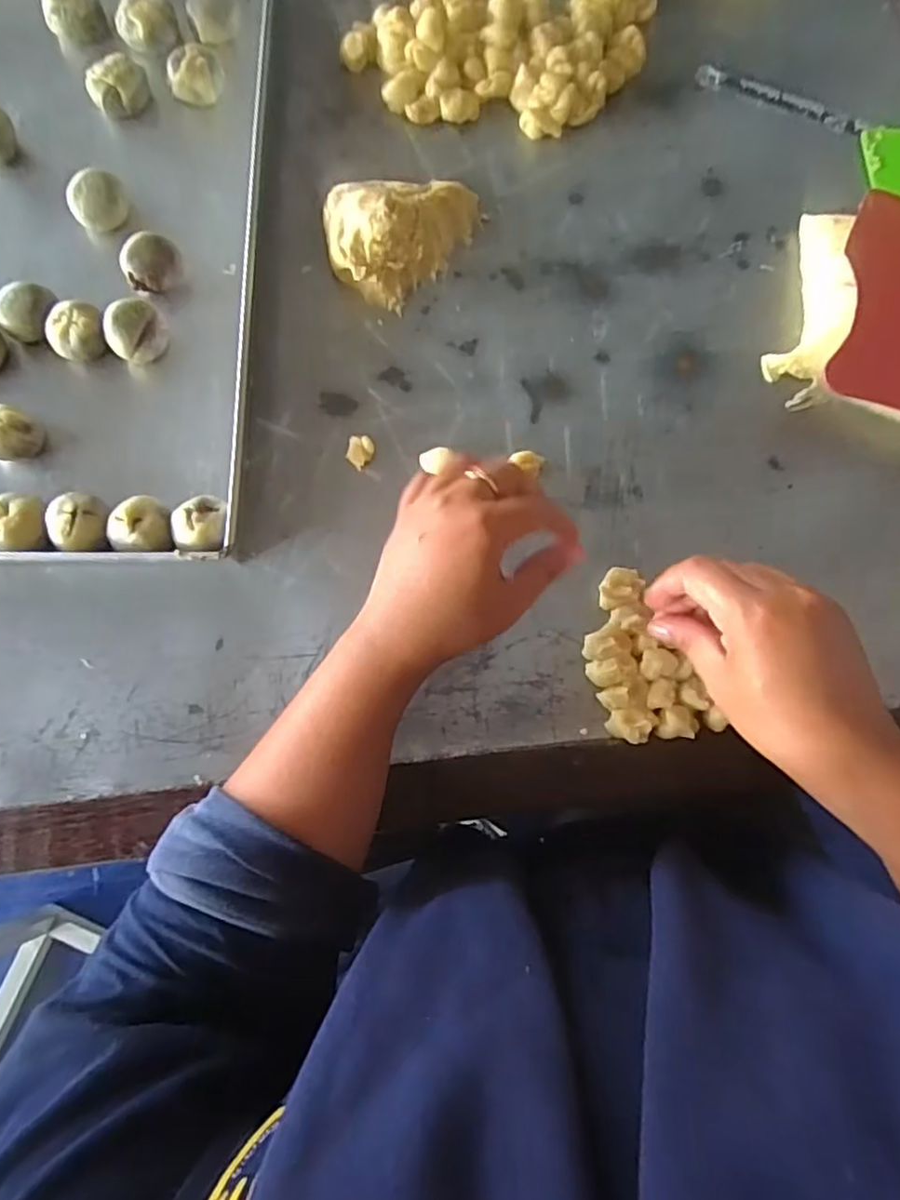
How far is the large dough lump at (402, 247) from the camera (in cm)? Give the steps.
Endpoints: (322, 222), (480, 222)
True span: about 11.2 cm
Apparent span = 480 - 322 = 158 px
Focal length: about 650 px
Depth = focal length * true span / apparent span = 650 * 11.2 / 158 = 46.1 cm
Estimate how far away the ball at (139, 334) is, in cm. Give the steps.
Endpoints: (135, 296), (135, 365)
True span: about 4.8 cm
Apparent span = 365 - 296 = 69 px
Depth = focal length * true span / apparent span = 650 * 4.8 / 69 = 45.2 cm
